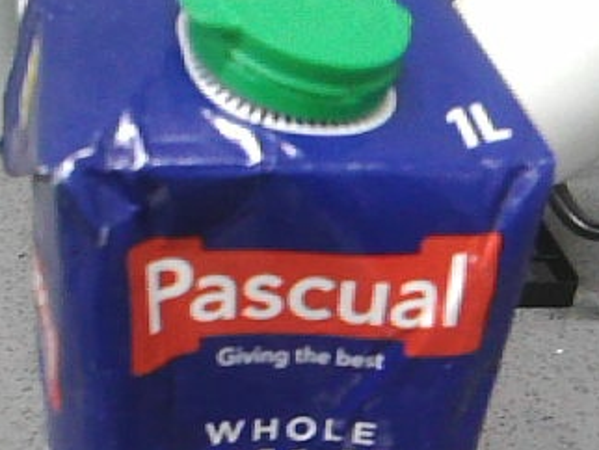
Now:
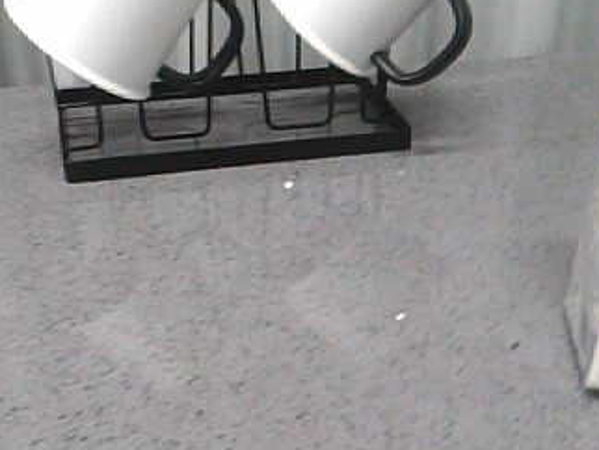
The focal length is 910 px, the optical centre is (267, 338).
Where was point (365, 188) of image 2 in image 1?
[510, 377]
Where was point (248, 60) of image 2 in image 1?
hidden
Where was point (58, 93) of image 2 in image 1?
hidden
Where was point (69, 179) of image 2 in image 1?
hidden
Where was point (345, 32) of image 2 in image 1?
hidden
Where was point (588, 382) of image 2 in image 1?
out of view
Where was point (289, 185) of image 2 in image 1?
hidden
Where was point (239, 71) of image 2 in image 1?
hidden
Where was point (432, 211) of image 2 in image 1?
out of view
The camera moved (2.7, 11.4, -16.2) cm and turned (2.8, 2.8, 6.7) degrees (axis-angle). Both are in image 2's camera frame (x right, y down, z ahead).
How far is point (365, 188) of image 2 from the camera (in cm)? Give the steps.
Match in image 1: (510, 377)
Lens distortion: small
Corrected for the turn = (510, 377) rotated by (-2.8, -2.8, -6.7) degrees = (469, 395)
Disparity in y = 395 − 188 = 207 px
Pixels from centre = 395 − 338 = 57 px
Depth = (focal length × move down − pixels from centre × move ahead) ÷ disparity = (910 × 11.4 − 57 × (-16.2)) ÷ 207 = (10374 − (-923.4)) ÷ 207 = 11297.4 ÷ 207 = 54.6 cm
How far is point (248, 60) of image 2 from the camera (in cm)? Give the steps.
Match in image 1: hidden, so can't triangulate
Depth ≈ 70.4 cm
